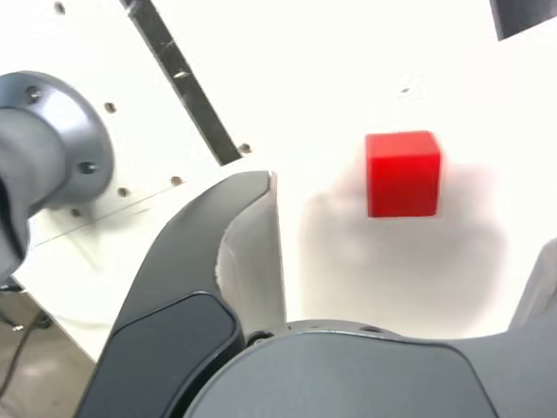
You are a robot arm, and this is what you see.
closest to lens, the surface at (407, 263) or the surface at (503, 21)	the surface at (503, 21)
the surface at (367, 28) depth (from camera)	21.0cm
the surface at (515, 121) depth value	22.0cm
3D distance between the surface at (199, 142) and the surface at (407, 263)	18.1cm
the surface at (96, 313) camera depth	39.0cm
